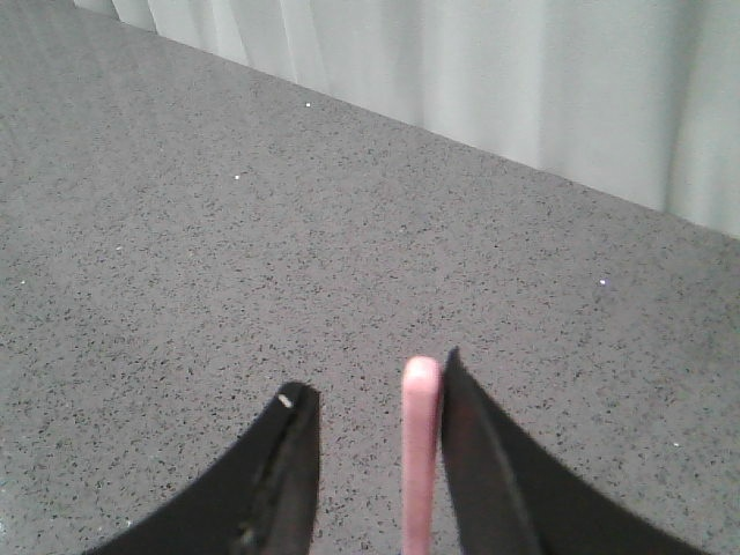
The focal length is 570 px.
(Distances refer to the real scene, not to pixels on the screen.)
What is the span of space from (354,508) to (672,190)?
1.165 feet

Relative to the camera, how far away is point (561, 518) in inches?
2.61

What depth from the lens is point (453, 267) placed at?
0.46 meters

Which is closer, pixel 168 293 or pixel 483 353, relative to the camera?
pixel 483 353

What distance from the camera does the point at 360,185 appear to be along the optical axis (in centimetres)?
54.2

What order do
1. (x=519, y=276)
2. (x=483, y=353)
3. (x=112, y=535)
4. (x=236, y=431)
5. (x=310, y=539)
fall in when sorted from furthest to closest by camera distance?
1. (x=519, y=276)
2. (x=483, y=353)
3. (x=236, y=431)
4. (x=112, y=535)
5. (x=310, y=539)

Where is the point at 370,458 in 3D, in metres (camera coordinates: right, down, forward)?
(0.002, 0.117, 0.345)

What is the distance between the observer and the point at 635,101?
1.432 feet

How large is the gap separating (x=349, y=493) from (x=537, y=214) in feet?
0.93

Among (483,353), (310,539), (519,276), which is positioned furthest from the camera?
(519,276)

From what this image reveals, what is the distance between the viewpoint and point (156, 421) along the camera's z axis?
37.5cm

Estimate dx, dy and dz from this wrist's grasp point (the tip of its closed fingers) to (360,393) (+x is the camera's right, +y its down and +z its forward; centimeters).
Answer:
(-0.7, 5.4, 26.1)

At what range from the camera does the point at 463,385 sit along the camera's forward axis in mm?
106

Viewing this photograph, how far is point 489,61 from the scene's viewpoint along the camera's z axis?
505 millimetres

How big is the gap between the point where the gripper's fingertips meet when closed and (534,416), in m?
0.27

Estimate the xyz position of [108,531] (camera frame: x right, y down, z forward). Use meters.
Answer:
(-0.147, 0.152, 0.326)

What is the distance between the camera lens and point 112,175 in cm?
58.7

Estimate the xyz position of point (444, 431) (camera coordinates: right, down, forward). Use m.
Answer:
(0.015, 0.033, 0.111)

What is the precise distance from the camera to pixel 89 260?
1.625ft

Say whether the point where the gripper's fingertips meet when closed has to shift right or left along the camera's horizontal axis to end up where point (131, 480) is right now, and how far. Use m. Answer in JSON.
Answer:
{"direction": "left", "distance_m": 0.145}

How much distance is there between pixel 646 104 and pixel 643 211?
9.3 centimetres

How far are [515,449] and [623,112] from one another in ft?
1.42

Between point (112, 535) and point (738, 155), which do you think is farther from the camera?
point (738, 155)

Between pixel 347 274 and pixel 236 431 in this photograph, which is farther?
pixel 347 274

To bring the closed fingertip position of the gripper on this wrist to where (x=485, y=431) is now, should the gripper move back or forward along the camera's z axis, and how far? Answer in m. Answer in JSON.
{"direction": "back", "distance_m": 0.028}

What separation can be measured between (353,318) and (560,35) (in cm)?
26.9

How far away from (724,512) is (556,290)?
0.568 ft
